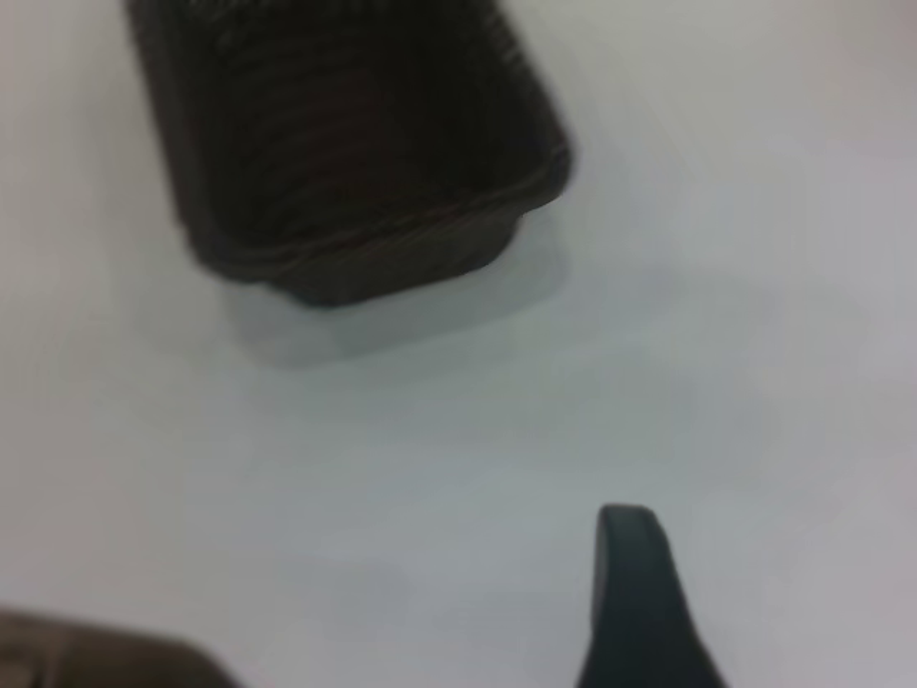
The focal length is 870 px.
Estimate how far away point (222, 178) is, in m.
0.461
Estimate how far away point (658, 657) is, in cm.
8.8
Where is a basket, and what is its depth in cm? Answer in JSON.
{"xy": [364, 146], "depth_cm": 54.9}
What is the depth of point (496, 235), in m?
0.468
